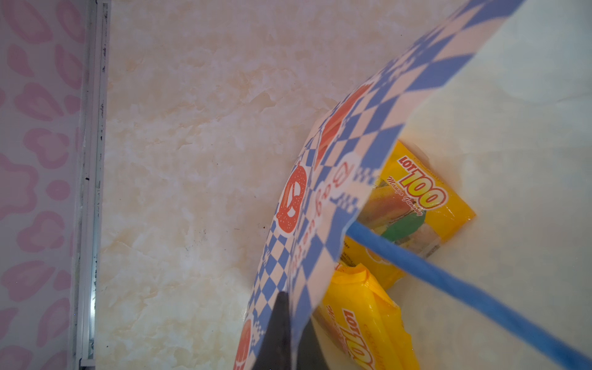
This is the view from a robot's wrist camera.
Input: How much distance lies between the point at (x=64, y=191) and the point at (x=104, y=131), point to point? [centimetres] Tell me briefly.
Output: Best guess: 12.6 cm.
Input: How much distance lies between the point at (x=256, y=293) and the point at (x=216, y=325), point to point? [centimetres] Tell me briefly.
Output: Best guess: 22.1 cm.
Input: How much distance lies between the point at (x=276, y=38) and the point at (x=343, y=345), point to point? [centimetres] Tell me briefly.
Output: Best guess: 42.4 cm.
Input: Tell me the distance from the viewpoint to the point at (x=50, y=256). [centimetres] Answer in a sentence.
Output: It's roughly 34.0 cm from the lens.
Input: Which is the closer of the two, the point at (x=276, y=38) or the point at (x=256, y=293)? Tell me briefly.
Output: Going with the point at (x=256, y=293).
